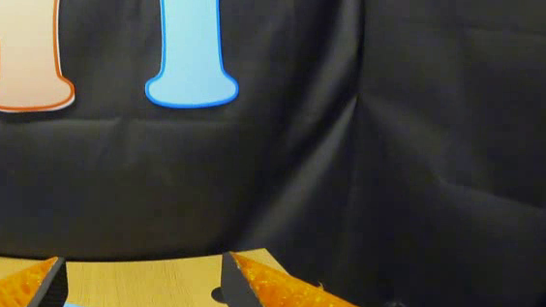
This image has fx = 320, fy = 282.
Can you tell how far the counter at (146, 299) is from the camera? (in centimeters) Digits only.
Answer:
43.6
Can you tell how far the surface at (59, 161) is from the camera? (in centimeters) Digits only.
Answer:
41.5
Can you tell how far the surface at (216, 263) is from the camera? (in centimeters) Digits only.
Answer:
58.2
Can you tell how far the surface at (171, 291) is from the camera? (in centimeters) Digits only.
Answer:
47.2
